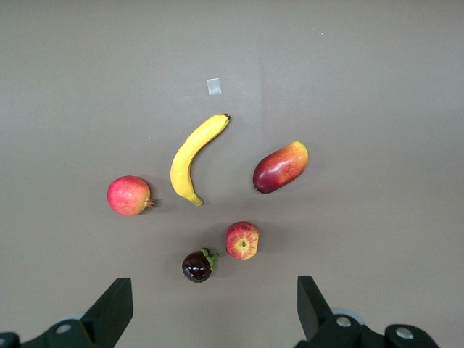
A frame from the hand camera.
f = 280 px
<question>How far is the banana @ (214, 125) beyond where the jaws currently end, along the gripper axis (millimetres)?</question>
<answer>372</answer>
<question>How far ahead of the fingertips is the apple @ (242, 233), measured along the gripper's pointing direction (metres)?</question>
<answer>0.356</answer>
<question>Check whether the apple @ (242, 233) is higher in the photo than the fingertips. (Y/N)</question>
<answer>Y.</answer>
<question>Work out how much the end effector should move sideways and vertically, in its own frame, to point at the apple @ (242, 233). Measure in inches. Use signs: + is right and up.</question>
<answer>1.0, -3.0</answer>
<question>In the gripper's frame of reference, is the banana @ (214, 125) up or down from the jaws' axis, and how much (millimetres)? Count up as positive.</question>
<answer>127</answer>
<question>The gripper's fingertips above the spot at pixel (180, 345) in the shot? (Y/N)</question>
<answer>Y.</answer>
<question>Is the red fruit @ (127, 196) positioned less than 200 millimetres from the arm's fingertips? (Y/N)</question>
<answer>N.</answer>
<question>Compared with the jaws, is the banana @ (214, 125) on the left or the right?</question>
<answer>left</answer>
